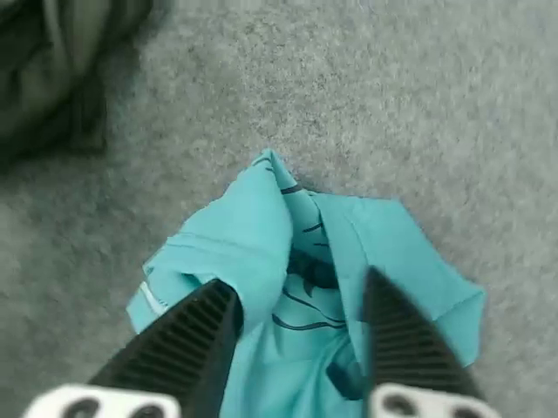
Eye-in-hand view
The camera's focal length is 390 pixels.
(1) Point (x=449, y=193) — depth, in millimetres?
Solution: 277
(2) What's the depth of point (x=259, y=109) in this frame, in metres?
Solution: 0.25
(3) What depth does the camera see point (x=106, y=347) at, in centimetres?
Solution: 23
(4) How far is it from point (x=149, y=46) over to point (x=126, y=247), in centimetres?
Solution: 12
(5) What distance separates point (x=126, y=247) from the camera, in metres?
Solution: 0.23
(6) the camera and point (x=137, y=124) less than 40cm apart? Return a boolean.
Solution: true
